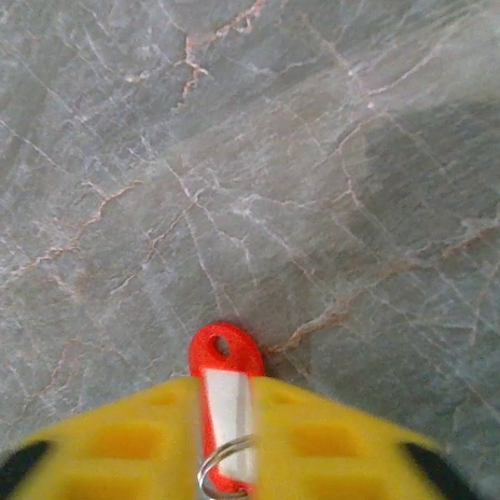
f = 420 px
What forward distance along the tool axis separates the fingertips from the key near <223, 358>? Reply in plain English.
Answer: The remaining forward travel before the fingers are even with the key near <223, 358> is 1.3 centimeters.
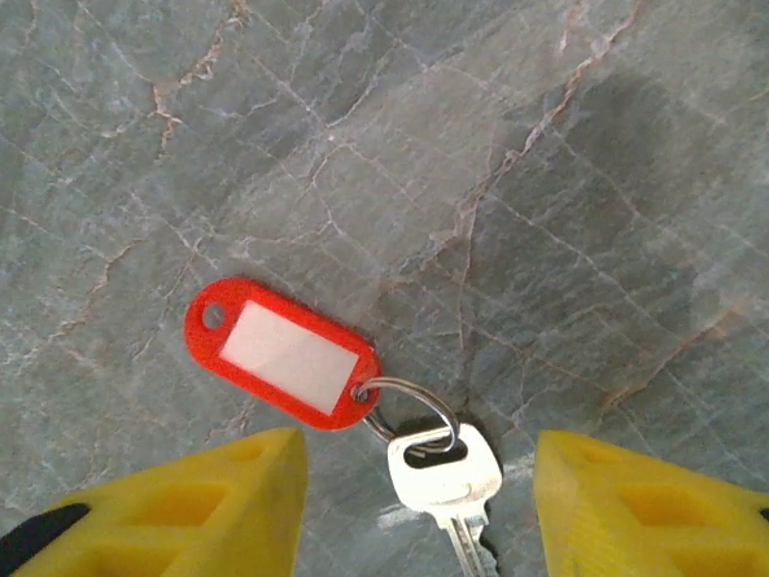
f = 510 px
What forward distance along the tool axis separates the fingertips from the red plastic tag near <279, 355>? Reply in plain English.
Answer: The remaining forward travel before the fingers are even with the red plastic tag near <279, 355> is 2.4 centimeters.
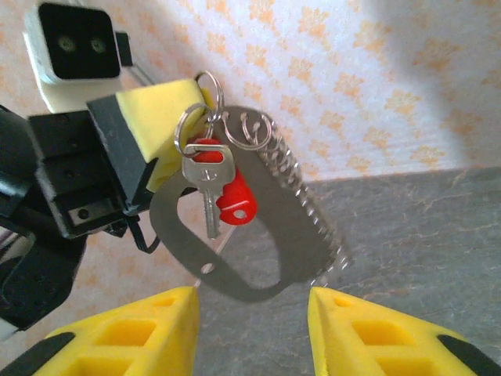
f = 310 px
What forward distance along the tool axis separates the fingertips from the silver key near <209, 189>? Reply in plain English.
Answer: The remaining forward travel before the fingers are even with the silver key near <209, 189> is 5.4 centimeters.
